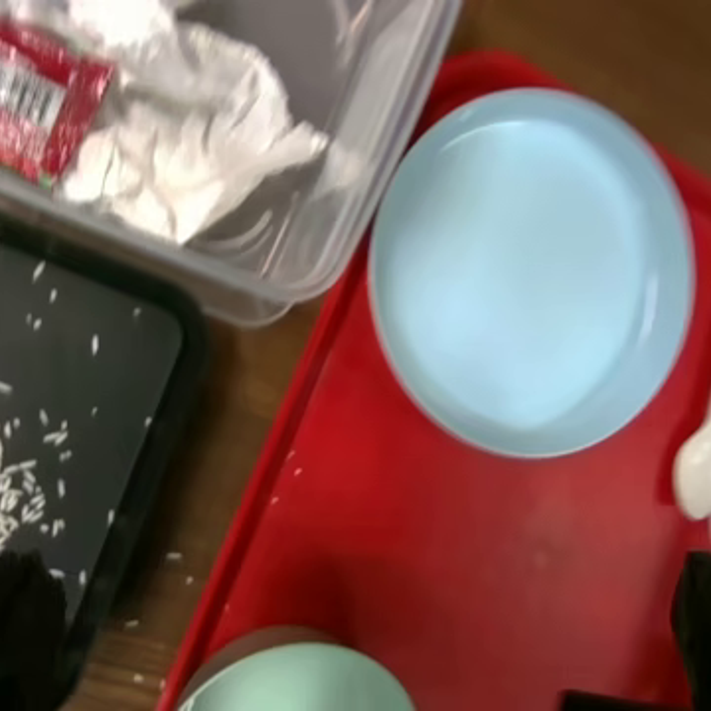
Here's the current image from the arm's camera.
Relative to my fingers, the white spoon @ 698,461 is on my right.
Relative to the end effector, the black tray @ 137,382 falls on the left.
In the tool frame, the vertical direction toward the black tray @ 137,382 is down.
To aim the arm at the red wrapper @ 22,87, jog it 130 millimeters to the left and 58 millimeters up.
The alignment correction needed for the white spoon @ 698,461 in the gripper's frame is 192 millimeters to the right and 146 millimeters down.
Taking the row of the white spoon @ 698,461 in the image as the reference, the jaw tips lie below it.
